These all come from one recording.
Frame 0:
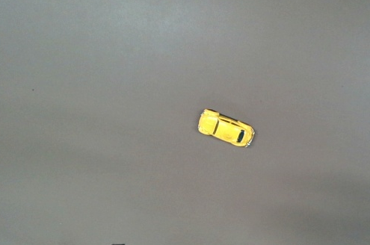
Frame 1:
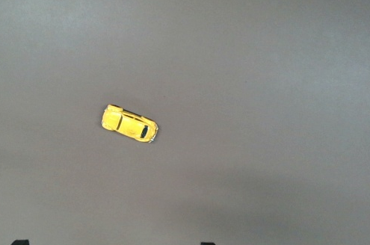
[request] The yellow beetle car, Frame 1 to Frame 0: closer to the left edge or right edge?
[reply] right edge
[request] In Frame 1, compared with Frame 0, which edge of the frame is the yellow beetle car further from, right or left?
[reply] right
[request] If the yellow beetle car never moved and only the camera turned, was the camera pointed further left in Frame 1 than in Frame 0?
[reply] no
